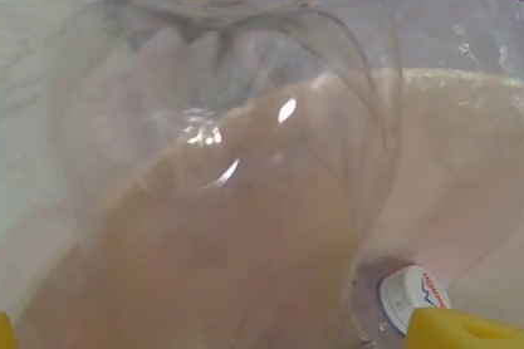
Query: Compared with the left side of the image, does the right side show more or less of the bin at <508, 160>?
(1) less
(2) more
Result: 2
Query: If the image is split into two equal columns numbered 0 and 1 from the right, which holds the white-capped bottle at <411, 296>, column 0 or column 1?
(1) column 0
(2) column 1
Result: 1
